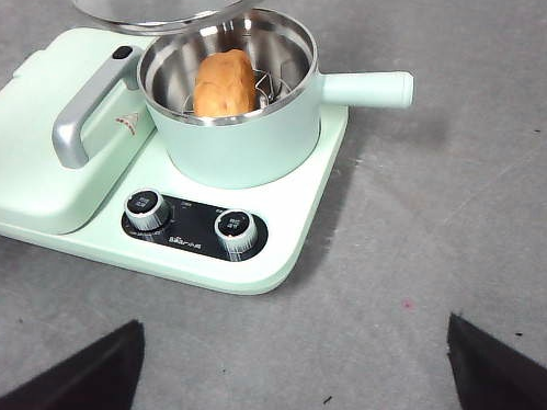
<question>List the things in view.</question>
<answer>A pale green cooking appliance with two knobs and a closed lid, a pot with a wire rack and an orange-brown lumpy item inside, a raised glass lid, and dark gripper fingers on a grey surface.</answer>
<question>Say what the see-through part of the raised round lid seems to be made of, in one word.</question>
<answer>Glass</answer>
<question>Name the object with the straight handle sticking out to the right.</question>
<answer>A cooking pot.</answer>
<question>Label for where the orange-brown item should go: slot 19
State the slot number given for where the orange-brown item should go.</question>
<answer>The orange-brown item should go in slot 19.</answer>
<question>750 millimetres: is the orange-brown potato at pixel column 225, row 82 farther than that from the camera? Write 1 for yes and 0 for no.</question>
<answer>0</answer>
